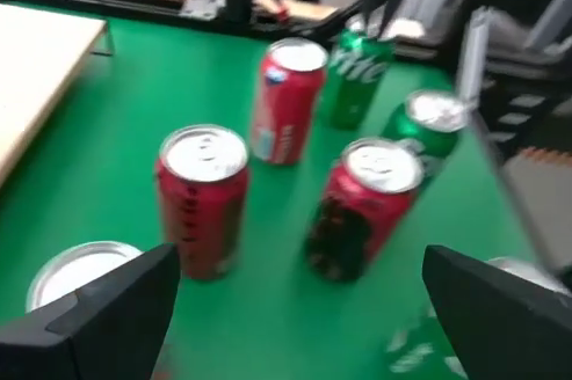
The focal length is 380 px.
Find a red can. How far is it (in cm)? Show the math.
Position in the image: (203, 212)
Opposite edges: (159, 202), (245, 202)
Span in pixels = 245 - 159 = 86 px
Physical span ~ 5.8 cm
Distance from the camera = focal length * physical span / span in pixels = 380 * 5.8 / 86 = 25.6 cm
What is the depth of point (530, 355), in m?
0.069
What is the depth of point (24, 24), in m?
0.454
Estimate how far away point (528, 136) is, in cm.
73.4
